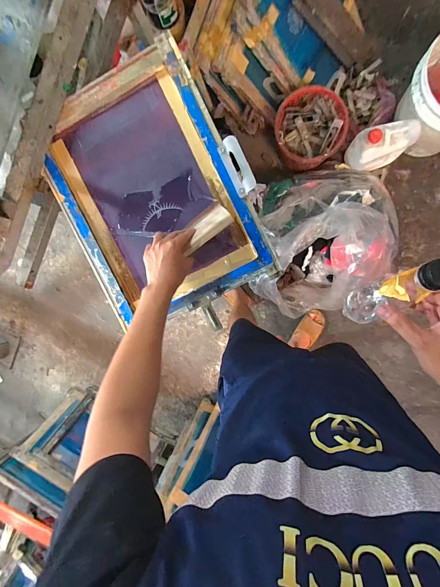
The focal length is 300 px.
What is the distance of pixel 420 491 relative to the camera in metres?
0.23

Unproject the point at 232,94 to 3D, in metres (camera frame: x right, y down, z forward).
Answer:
(0.046, -0.723, 1.078)

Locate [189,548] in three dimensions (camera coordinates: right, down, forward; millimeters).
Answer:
(-21, 175, 203)

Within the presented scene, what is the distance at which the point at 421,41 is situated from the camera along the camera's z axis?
1.11 metres

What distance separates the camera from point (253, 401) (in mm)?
392

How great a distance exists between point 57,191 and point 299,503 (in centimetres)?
73.7

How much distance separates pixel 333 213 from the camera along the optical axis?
104.5 cm

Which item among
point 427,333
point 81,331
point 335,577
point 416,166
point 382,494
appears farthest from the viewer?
point 81,331

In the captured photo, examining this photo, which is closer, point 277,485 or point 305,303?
point 277,485

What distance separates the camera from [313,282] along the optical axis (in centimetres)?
123.4

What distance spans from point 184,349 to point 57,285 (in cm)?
71.9

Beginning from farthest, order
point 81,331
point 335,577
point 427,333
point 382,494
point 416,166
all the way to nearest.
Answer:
point 81,331 → point 416,166 → point 427,333 → point 382,494 → point 335,577

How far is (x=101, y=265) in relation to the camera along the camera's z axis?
27.19 inches

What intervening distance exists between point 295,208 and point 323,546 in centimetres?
111.2

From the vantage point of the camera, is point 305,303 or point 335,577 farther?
point 305,303

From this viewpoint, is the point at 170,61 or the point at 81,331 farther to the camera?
the point at 81,331

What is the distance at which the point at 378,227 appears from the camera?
3.388ft

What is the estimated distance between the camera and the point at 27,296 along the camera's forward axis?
59.72 inches

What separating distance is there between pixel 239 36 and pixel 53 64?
2.037 feet

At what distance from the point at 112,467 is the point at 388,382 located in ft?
4.34

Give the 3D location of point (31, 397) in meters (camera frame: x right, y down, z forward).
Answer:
(-0.974, 0.541, 1.537)

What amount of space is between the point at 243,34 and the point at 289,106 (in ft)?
0.86

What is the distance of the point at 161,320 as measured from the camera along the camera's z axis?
1.587ft
